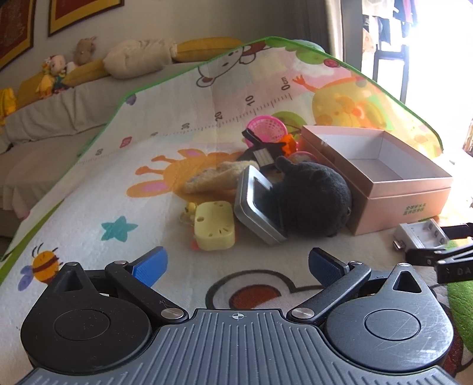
The photo places the black plush toy at (314, 195) at a depth of 7.7 inches.
The yellow cheese-shaped toy at (214, 225) measures 1.5 inches across.
The pink box appears at a camera distance of 7.6 inches.
